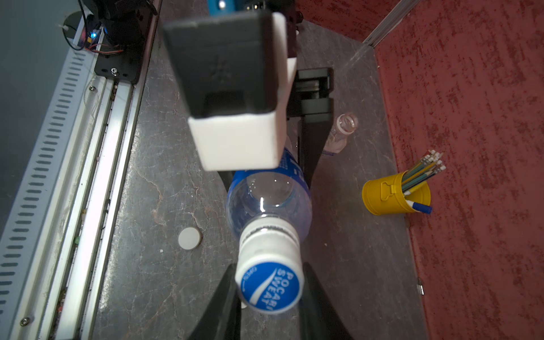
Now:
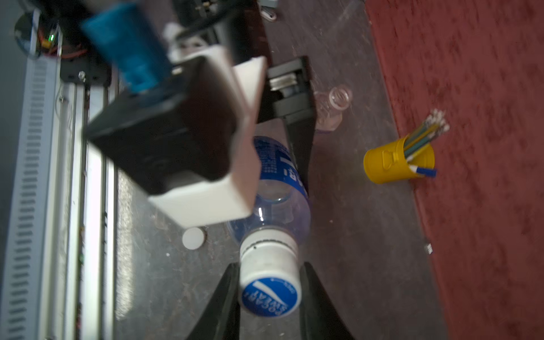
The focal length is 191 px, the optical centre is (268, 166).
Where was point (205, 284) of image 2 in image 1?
[193, 288]
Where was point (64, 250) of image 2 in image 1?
[62, 229]
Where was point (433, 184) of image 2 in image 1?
[428, 223]
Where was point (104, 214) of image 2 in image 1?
[108, 201]
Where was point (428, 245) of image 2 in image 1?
[420, 286]
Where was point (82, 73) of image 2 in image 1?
[114, 69]
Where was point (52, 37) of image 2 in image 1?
[93, 36]
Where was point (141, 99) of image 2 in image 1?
moved
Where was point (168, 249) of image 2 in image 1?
[162, 246]
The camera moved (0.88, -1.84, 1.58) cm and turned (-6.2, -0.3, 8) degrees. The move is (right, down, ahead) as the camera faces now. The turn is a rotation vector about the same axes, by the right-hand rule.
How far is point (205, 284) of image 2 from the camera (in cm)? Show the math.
Same point in image 1: (193, 288)
Lens distortion: small, but non-square pixels can throw off triangulation
Depth by eye ≈ 34.9 cm
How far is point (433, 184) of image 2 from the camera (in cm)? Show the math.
Same point in image 1: (428, 223)
Lens distortion: small
Corrected for the turn = (428, 223) rotated by (6.2, 0.3, -8) degrees = (431, 179)
Parallax in y = 179 − 184 = -5 px, too small to triangulate
Depth by eye ≈ 52.6 cm
